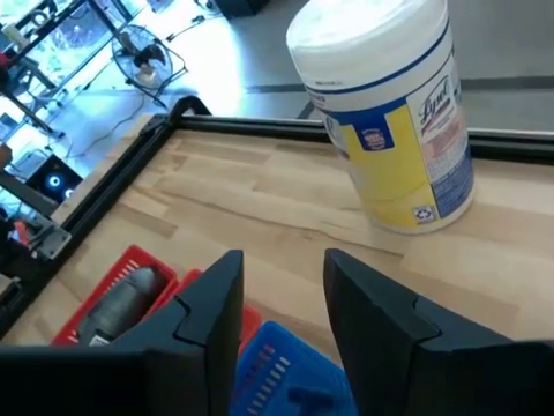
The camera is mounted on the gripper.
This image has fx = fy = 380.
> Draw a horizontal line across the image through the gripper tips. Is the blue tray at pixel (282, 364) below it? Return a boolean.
true
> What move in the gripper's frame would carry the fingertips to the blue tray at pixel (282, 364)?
right 11 millimeters; down 184 millimeters; forward 160 millimeters
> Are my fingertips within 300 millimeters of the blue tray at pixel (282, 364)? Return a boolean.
true
